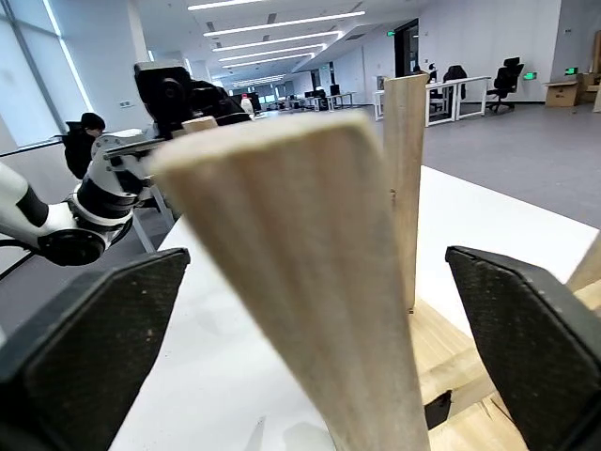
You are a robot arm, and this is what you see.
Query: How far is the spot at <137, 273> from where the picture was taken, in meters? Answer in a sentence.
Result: Looking through the camera, the spot at <137, 273> is about 0.074 meters away.
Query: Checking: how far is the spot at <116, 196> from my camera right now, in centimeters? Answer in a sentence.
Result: The spot at <116, 196> appears at a camera distance of 37.7 centimeters.
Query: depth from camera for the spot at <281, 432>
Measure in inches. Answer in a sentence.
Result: The spot at <281, 432> lies at roughly 8.4 inches from the camera.
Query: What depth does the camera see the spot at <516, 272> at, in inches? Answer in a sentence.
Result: Relative to the camera, the spot at <516, 272> sits at a depth of 2.6 inches.
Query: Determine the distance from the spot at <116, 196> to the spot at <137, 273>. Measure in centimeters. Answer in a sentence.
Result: The direct distance between the spot at <116, 196> and the spot at <137, 273> works out to 37.5 centimeters.
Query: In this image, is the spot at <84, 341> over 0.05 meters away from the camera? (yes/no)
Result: yes
